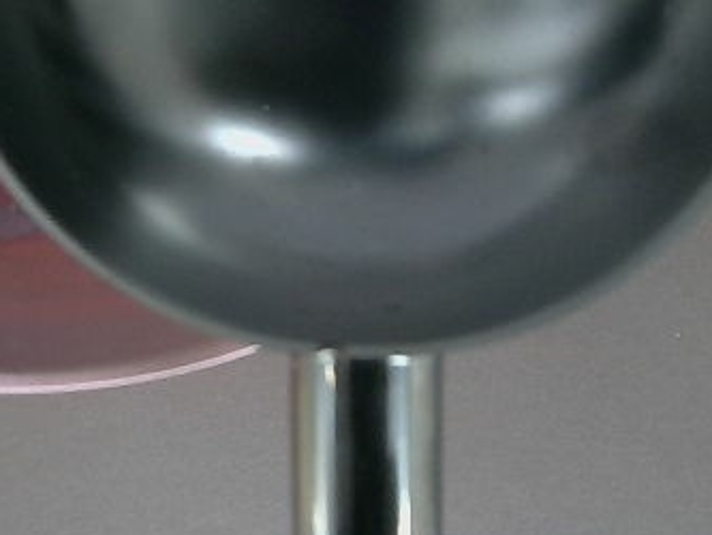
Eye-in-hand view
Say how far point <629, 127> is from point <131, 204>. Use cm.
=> That's roughly 6.2 cm.
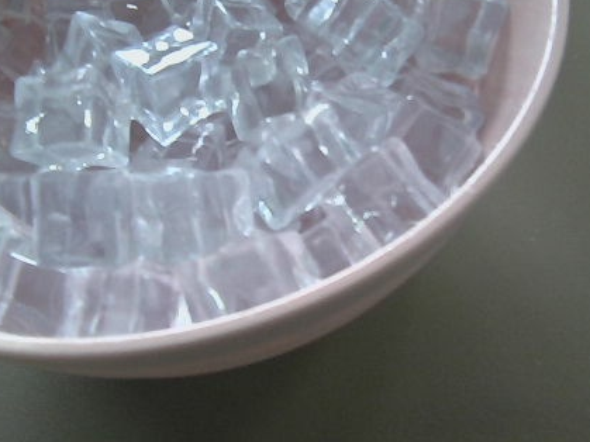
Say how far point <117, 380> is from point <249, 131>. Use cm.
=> That's roughly 9.1 cm.
